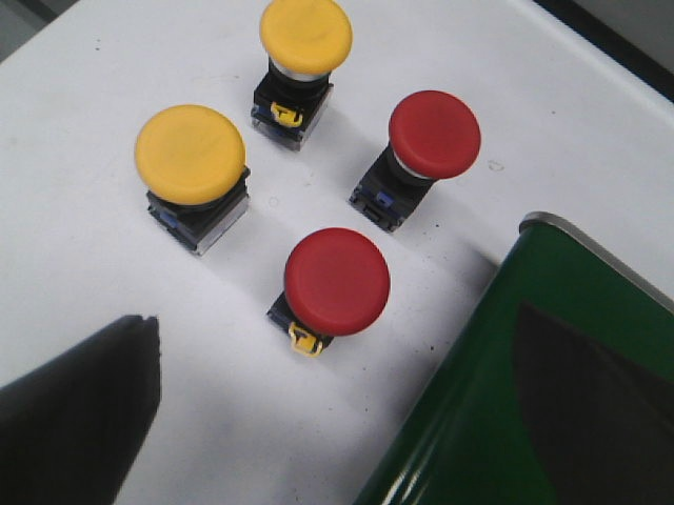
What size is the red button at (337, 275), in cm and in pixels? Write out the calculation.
Real size ≈ 3.8 cm
Edge pixels: (337, 228), (337, 335)
Apparent size = 335 - 228 = 107 px
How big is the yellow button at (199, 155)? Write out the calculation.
Real size ≈ 3.7 cm
Edge pixels: (136, 155), (244, 155)
Apparent size = 244 - 136 = 108 px
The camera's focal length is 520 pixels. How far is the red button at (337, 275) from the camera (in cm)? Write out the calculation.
Distance = focal length × real size / apparent size = 520 × 3.8 / 107 = 18.5 cm
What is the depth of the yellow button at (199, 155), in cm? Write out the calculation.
Distance = focal length × real size / apparent size = 520 × 3.7 / 108 = 17.8 cm
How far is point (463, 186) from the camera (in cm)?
28.3
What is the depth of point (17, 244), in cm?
23.4
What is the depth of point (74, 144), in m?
0.25
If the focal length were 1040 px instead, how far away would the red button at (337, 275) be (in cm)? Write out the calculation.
Distance = focal length × real size / apparent size = 1040 × 3.8 / 107 = 36.9 cm
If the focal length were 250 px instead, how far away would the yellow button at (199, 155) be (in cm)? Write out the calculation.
Distance = focal length × real size / apparent size = 250 × 3.7 / 108 = 8.6 cm
